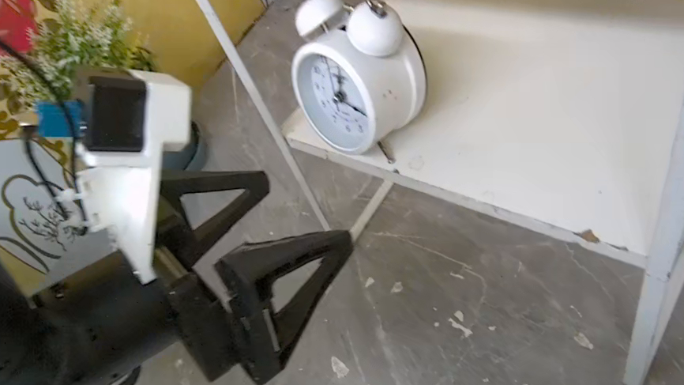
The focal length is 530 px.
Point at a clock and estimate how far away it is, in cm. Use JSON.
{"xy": [355, 68], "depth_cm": 31.9}
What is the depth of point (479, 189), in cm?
34.3
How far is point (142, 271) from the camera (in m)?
0.247
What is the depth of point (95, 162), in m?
0.220
